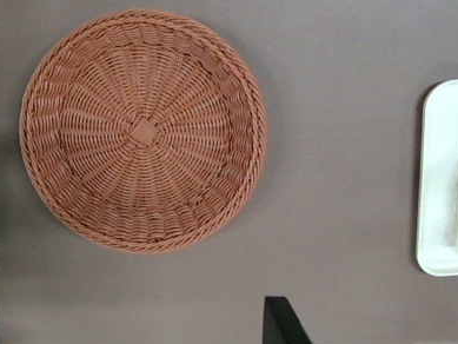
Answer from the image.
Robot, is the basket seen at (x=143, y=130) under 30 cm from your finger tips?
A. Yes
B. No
B
